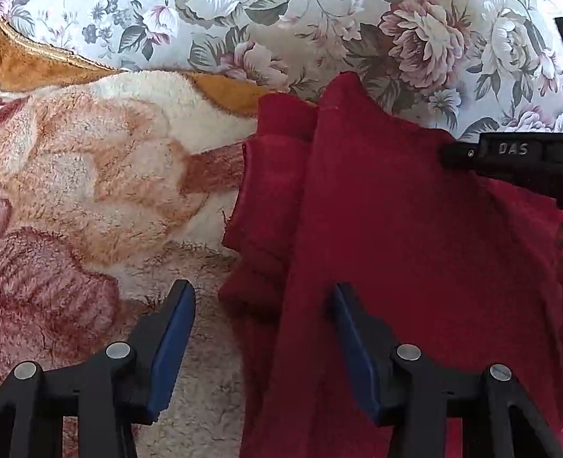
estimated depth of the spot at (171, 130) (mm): 210
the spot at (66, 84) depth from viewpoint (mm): 226
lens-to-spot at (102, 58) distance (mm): 256
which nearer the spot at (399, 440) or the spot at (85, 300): spot at (399, 440)
